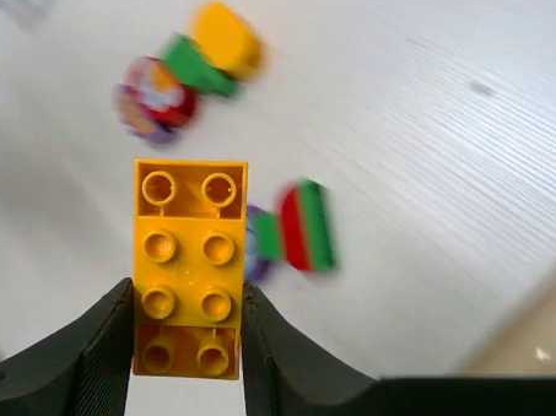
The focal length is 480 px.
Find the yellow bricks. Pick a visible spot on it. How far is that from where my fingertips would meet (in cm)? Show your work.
Where the fingertips would meet: at (188, 291), depth ≈ 14.9 cm
Yellow bricks: at (190, 268), depth ≈ 13.4 cm
Forward = object depth − fingertip depth = 13.4 − 14.9 = -1.5 cm
Right of the fingertips ≈ 0.1 cm
Down from the fingertips ≈ -0.8 cm
Total distance = √(forward² + right² + down²) = √((-1.5)² + 0.1² + (-0.8)²) = 1.7 cm
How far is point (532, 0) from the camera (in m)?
0.297
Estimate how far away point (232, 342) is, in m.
0.141
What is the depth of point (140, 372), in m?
0.140
